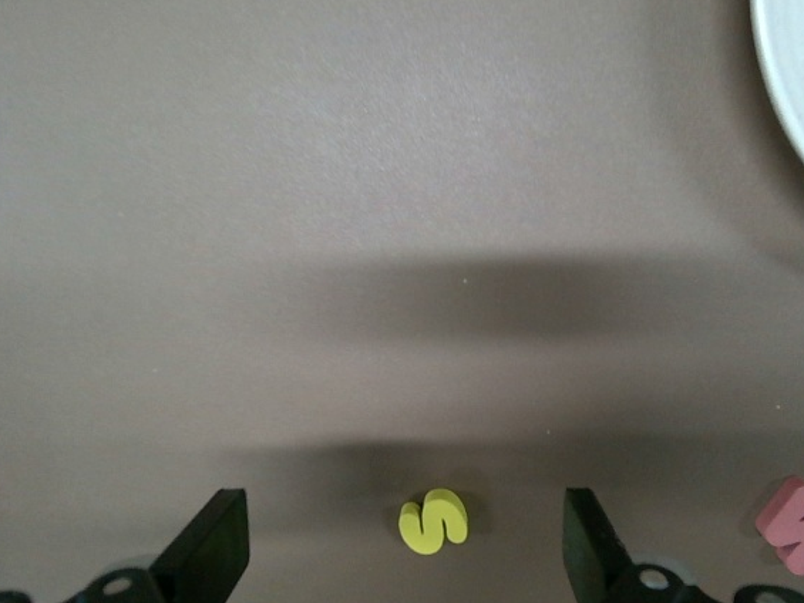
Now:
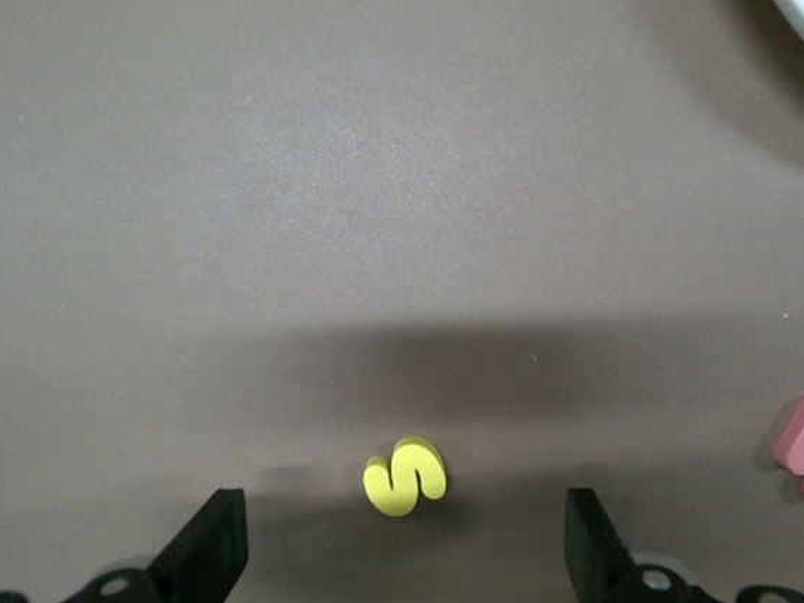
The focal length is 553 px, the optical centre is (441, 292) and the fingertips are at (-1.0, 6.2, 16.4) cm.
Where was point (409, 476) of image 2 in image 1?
[436, 524]
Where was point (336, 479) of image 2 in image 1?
[375, 519]
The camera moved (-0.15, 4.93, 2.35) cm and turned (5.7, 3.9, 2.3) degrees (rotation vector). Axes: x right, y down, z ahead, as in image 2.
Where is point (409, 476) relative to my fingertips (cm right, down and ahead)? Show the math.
In image 1: (436, 524)
Lens distortion: small
Without the rotation = (436, 524) rotated by (-5.7, -3.9, -2.3) degrees = (408, 593)
Shift in y = 593 − 476 = 117 px
Pixels from centre = 593 − 292 = 301 px
Depth = (focal length × move down − pixels from centre × move ahead) / shift = (553 × 4.93 − 301 × 2.35) / 117 = (2726.29 − 707.35) / 117 = 2018.94 / 117 = 17.3 cm
Right of the camera = (x − centre x) × depth / focal length = (409 − 441) × 17.3 / 553 = -1.0 cm
Down from the camera = (y − centre y) × depth / focal length = (476 − 292) × 17.3 / 553 = 5.8 cm
From the fingertips = (right, down, depth) − fingertips = (-1.0, 5.8, 17.3) − (-1.0, 6.2, 16.4) = (0.0, -0.4, 0.9) cm
Between the fingers? maybe
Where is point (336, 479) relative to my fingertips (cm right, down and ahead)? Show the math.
In image 1: (375, 519)
Lens distortion: small
Without the rotation = (375, 519) rotated by (-5.7, -3.9, -2.3) degrees = (343, 592)
Shift in y = 592 − 479 = 113 px
Pixels from centre = 592 − 292 = 300 px
Depth = (focal length × move down − pixels from centre × move ahead) / shift = (553 × 4.93 − 300 × 2.35) / 113 = (2726.29 − 705) / 113 = 2021.29 / 113 = 17.9 cm
Right of the camera = (x − centre x) × depth / focal length = (336 − 441) × 17.9 / 553 = -3.4 cm
Down from the camera = (y − centre y) × depth / focal length = (479 − 292) × 17.9 / 553 = 6.1 cm
From the fingertips = (right, down, depth) − fingertips = (-3.4, 6.1, 17.9) − (-1.0, 6.2, 16.4) = (-2.4, -0.1, 1.5) cm
Between the fingers? maybe
